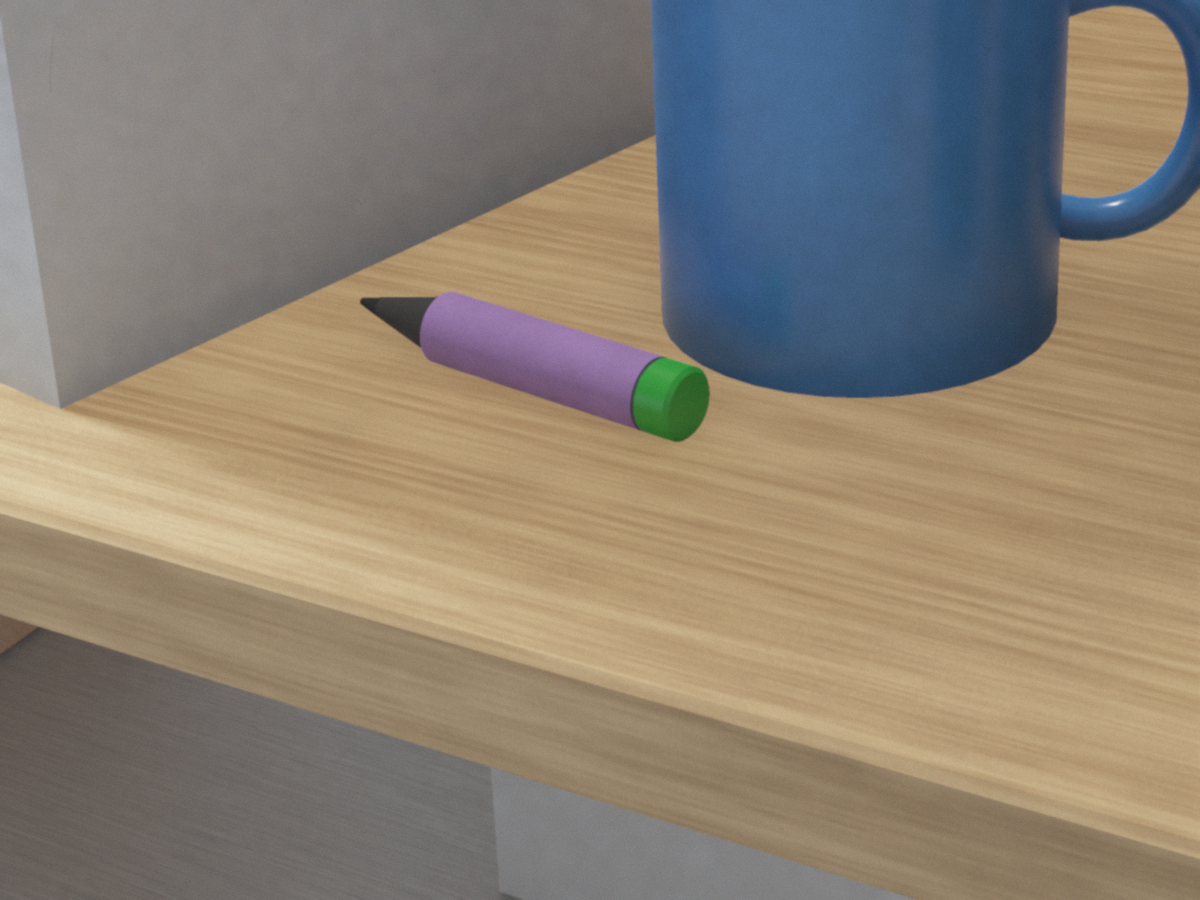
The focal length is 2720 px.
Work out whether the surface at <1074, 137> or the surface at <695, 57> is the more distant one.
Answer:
The surface at <1074, 137>
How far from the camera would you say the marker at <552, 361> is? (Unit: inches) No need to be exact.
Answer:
23 inches
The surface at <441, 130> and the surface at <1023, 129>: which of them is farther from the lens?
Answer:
The surface at <441, 130>
